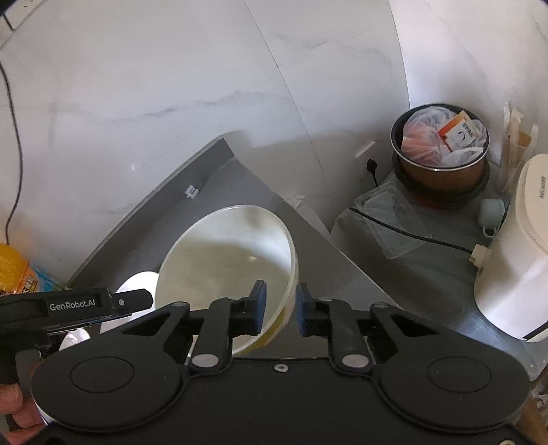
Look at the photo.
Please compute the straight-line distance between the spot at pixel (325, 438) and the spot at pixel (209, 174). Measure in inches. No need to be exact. 18 in
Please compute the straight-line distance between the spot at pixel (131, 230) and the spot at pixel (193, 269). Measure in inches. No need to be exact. 10 in
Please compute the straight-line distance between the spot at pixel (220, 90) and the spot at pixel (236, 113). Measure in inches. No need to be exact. 2 in
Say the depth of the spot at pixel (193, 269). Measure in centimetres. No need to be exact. 26 cm
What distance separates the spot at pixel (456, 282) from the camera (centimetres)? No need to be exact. 39 cm
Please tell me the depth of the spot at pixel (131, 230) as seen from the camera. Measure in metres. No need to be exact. 0.42 m
